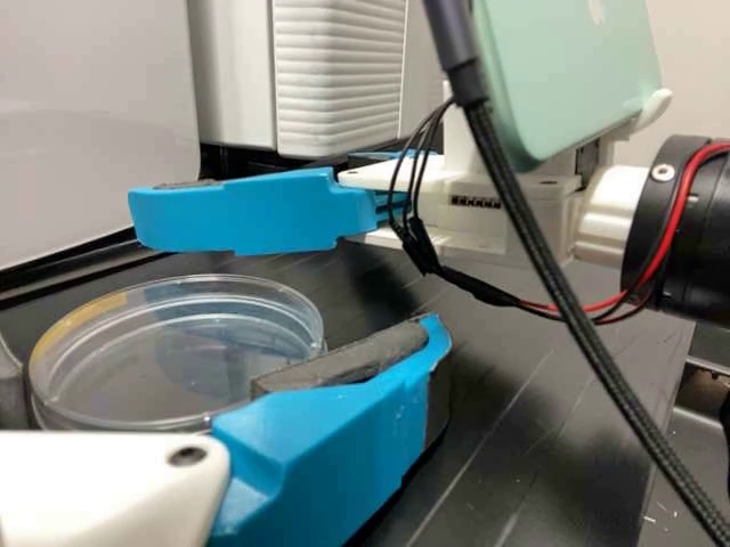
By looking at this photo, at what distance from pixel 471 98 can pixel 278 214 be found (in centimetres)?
13.9

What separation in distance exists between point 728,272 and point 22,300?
0.299m

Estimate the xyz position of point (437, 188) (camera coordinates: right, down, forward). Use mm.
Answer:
(30, -32, 201)

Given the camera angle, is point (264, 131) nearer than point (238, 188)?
No

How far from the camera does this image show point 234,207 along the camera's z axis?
230 millimetres

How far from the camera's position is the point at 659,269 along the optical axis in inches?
6.07

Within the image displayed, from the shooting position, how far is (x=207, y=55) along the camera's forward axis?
0.394 metres

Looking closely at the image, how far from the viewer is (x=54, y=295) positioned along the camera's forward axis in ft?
0.876

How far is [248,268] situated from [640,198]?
0.206 metres

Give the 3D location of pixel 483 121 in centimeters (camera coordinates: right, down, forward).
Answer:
(2.5, -3.0, 10.3)

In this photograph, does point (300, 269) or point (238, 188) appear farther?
point (300, 269)

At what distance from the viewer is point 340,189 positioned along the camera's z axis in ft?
0.727

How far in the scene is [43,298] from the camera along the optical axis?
26.5cm

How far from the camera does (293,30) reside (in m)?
0.364

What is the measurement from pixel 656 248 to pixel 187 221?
0.612ft

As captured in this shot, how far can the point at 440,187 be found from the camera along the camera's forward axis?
200 millimetres

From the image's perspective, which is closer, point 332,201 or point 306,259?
point 332,201
